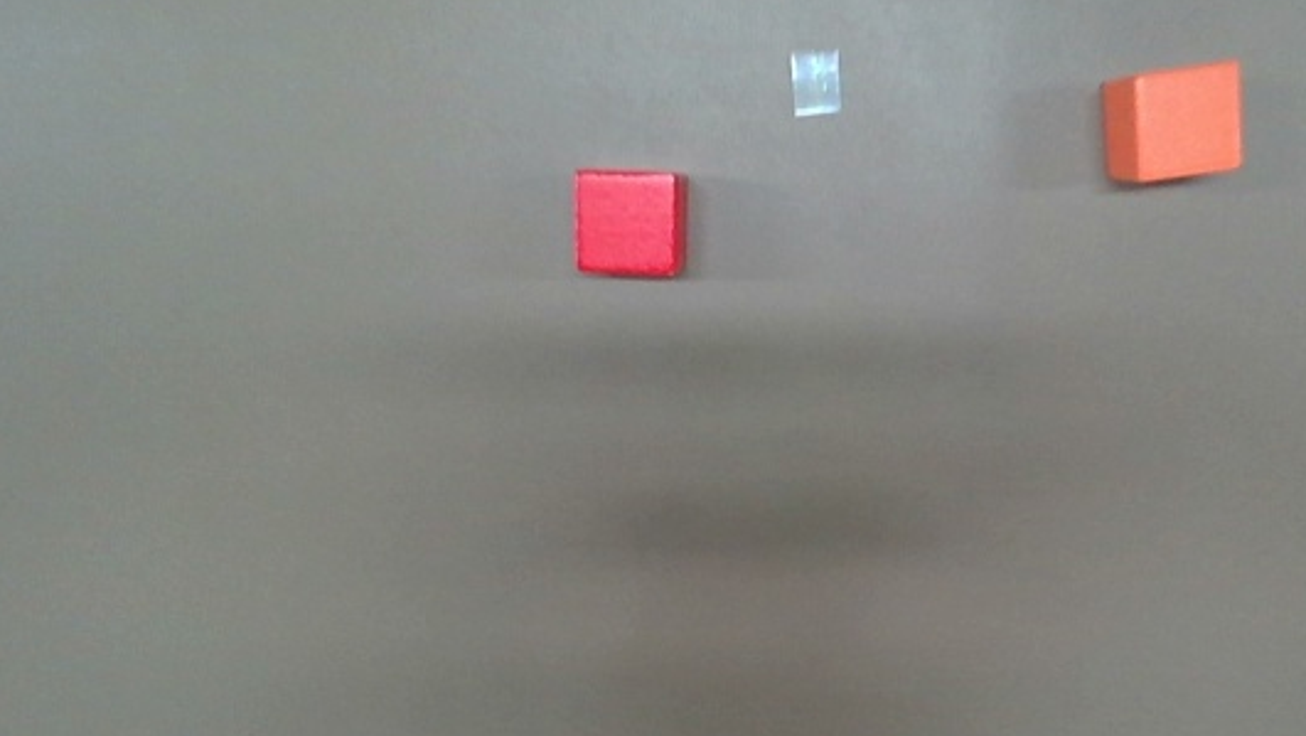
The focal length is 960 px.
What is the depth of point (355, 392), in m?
0.527
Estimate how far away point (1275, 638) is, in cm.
56.4
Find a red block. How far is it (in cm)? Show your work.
Position in the image: (628, 208)
Edge pixels: (576, 224), (684, 224)
Apparent span = 684 - 576 = 108 px
True span: about 5.1 cm
Distance = focal length * true span / apparent span = 960 * 5.1 / 108 = 45.3 cm
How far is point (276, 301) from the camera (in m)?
0.514
